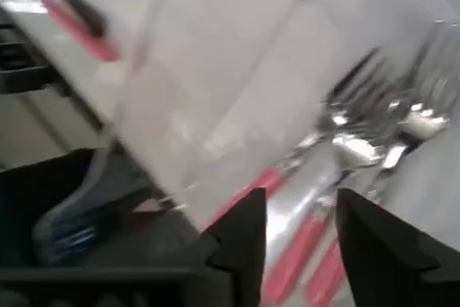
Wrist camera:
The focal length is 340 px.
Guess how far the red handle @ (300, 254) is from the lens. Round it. Close to 23 cm.
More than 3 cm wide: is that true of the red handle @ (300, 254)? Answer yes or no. No
